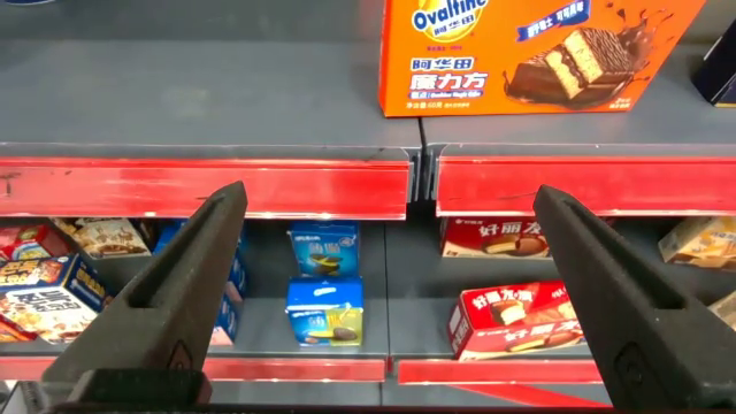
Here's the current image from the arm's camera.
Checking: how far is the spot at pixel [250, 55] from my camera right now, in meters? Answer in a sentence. The spot at pixel [250, 55] has a depth from the camera of 0.310 m.
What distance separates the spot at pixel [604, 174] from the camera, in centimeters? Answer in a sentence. The estimated depth of the spot at pixel [604, 174] from the camera is 23.9 cm.
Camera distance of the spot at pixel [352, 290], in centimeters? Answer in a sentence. From the lens, the spot at pixel [352, 290] is about 47.6 cm away.
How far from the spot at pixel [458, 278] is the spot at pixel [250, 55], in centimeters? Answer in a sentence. The distance separating the spot at pixel [250, 55] and the spot at pixel [458, 278] is roughly 46.8 cm.
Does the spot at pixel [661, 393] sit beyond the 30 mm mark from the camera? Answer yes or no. yes
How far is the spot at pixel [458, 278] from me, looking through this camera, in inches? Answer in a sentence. From the viewpoint of this photo, the spot at pixel [458, 278] is 24.5 in away.
